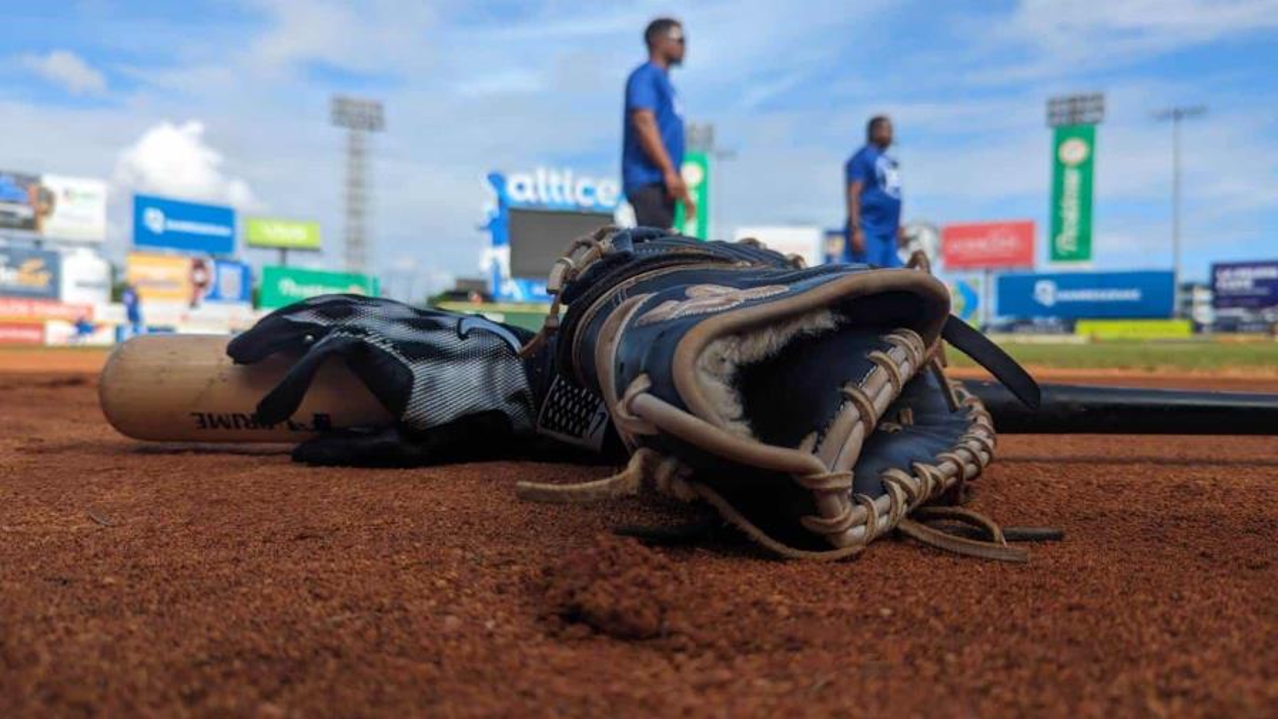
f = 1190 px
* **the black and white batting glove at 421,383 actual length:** 22.1 cm
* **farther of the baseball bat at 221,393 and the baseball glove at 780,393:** the baseball bat
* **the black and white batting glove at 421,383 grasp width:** 9.1 cm
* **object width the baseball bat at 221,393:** 6.4 cm
